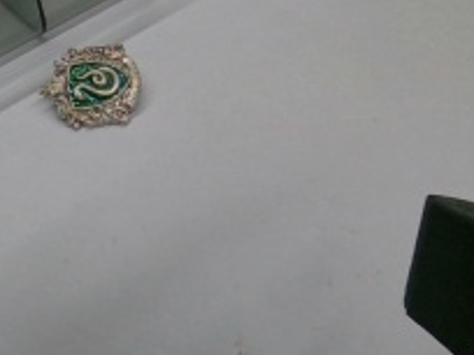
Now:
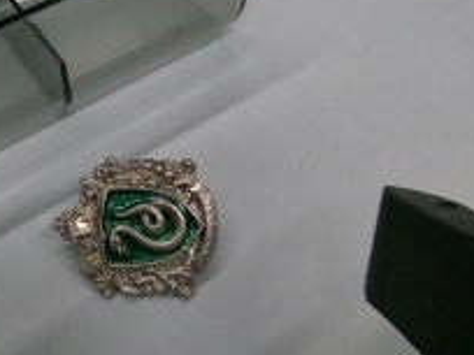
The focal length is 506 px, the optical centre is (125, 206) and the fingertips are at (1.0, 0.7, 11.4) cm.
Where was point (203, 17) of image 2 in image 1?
out of view
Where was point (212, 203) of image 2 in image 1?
[136, 68]
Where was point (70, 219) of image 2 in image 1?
[49, 85]
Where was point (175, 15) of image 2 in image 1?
out of view
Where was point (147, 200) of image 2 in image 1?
[95, 68]
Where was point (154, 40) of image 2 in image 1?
out of view
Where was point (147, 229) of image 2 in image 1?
[96, 84]
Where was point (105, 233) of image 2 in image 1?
[71, 89]
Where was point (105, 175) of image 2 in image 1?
[69, 57]
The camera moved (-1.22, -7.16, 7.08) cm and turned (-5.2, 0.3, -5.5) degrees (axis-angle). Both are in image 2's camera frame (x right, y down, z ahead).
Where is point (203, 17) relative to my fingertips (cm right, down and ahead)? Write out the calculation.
Match in image 1: out of view, so can't triangulate
Estimated depth ~ 14.4 cm
Right of the camera = (x - centre x) * depth / focal length = (203 - 125) * 14.4 / 506 = 2.2 cm
Down from the camera = (y - centre y) * depth / focal length = (17 - 206) * 14.4 / 506 = -5.4 cm
Offset = (right, down, depth) - fingertips = (2.2, -5.4, 14.4) - (1.0, 0.7, 11.4) = (1.2, -6.1, 3.0) cm
Between the fingers? no
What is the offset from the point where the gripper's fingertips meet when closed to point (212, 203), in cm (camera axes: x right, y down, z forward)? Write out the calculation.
Match in image 1: (136, 68)
Lens distortion: small
With the camera's turn undone = (136, 68) rotated by (5.2, -0.3, 5.5) degrees = (149, 19)
Disparity in y = 19 - 203 = -184 px
Pixels from centre = 19 - 206 = -187 px
Depth = (focal length * move down - pixels from centre * move ahead) / disparity = (506 * (-7.16) - (-187) * 7.08) / (-184) = (-3622.96 - (-1323.96)) / (-184) = -2299 / (-184) = 12.5 cm
Right of the camera = (x - centre x) * depth / focal length = (212 - 125) * 12.5 / 506 = 2.1 cm
Down from the camera = (y - centre y) * depth / focal length = (203 - 206) * 12.5 / 506 = -0.1 cm
Offset = (right, down, depth) - fingertips = (2.1, -0.1, 12.5) - (1.0, 0.7, 11.4) = (1.1, -0.8, 1.1) cm
Between the fingers? maybe
